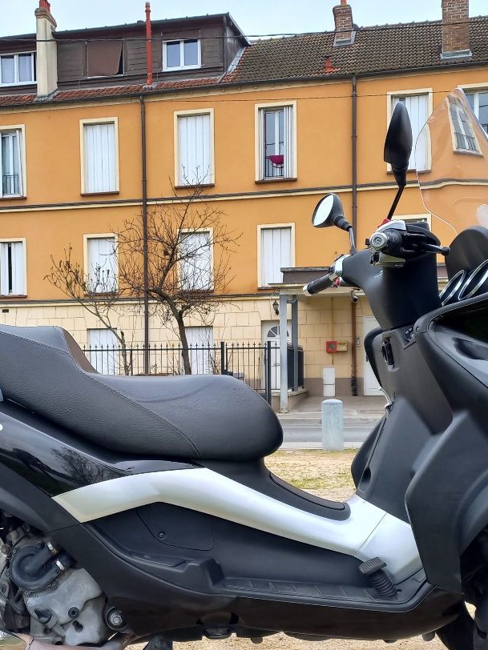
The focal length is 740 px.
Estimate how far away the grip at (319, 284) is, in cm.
205.5
